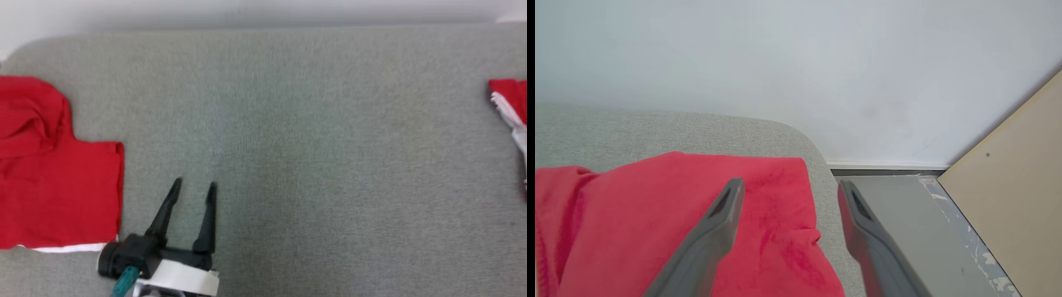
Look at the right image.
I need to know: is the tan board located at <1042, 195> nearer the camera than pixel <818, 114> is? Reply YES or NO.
NO

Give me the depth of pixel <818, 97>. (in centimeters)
About 50.2 centimetres from the camera.

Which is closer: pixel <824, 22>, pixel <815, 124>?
Closer: pixel <824, 22>

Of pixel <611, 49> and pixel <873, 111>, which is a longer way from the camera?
I think pixel <873, 111>.

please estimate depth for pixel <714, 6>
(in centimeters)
Around 35.9 centimetres.

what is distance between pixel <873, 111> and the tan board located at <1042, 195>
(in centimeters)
They're about 53.9 centimetres apart.

